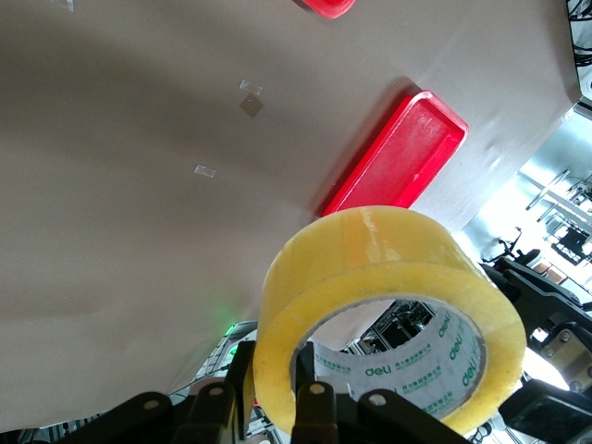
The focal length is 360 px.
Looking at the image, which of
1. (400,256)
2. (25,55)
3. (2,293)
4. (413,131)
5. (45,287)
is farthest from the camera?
(413,131)

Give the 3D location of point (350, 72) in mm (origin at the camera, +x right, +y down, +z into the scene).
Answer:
(77, -232, 541)

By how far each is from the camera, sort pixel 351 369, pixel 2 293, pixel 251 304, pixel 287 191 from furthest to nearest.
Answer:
pixel 251 304
pixel 287 191
pixel 2 293
pixel 351 369

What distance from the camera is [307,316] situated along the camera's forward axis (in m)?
0.129

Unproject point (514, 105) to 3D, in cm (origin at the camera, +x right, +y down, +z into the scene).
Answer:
(55.6, -30.9, 91.5)

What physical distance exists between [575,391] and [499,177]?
108.9 centimetres

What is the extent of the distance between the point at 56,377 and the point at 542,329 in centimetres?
74.5

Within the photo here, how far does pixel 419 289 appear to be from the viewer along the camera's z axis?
0.406 ft

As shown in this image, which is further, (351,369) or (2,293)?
(2,293)

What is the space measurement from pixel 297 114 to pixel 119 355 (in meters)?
0.570

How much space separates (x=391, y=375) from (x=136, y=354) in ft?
2.237

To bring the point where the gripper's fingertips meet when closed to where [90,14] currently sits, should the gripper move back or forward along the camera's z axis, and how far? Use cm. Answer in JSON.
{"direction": "forward", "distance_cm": 16.1}

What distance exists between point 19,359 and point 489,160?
1.194 meters

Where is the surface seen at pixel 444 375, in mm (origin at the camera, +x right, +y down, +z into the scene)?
(69, 71, 169)

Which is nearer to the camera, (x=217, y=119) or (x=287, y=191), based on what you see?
(x=217, y=119)

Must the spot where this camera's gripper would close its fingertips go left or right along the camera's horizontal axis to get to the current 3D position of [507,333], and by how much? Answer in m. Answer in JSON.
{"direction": "right", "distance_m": 0.089}

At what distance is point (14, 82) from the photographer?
328 millimetres

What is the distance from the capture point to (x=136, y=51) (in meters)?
0.366

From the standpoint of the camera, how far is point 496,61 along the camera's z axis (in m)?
0.735

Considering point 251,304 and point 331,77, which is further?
point 251,304

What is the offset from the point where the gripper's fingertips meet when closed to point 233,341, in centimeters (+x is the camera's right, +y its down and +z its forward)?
(-15.9, 23.8, 76.4)

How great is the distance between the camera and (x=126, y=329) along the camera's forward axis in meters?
0.655

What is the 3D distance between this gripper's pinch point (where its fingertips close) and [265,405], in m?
0.020

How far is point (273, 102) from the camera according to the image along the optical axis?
0.501 meters

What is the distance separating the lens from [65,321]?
55.7 centimetres

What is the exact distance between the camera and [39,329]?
539mm

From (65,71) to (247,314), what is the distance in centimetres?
64.6
